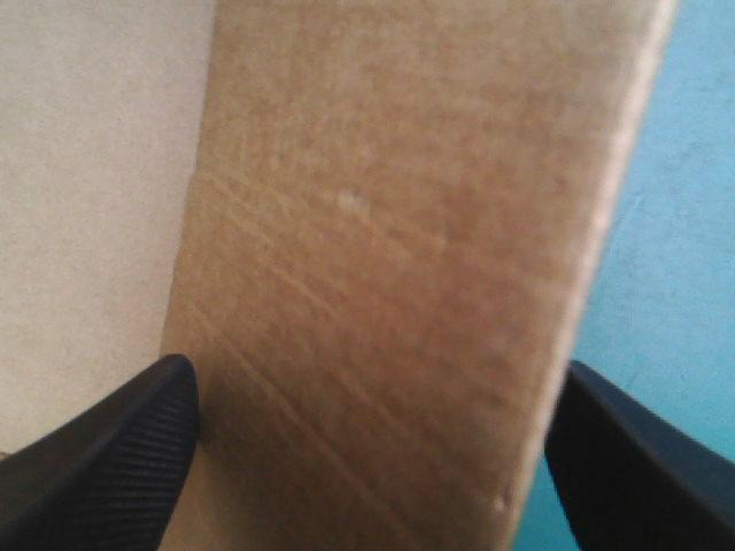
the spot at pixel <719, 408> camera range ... 16.7 centimeters
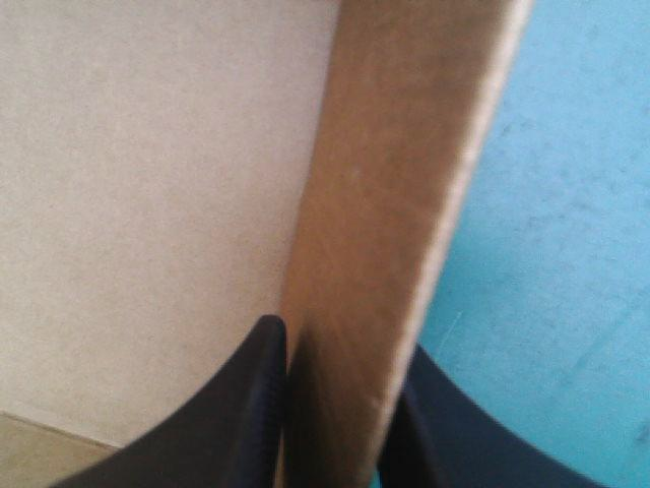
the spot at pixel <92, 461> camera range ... 18.7 centimeters
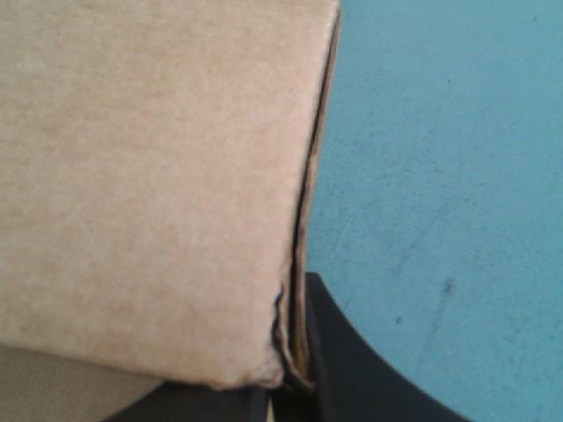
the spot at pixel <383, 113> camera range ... 30.7 centimeters
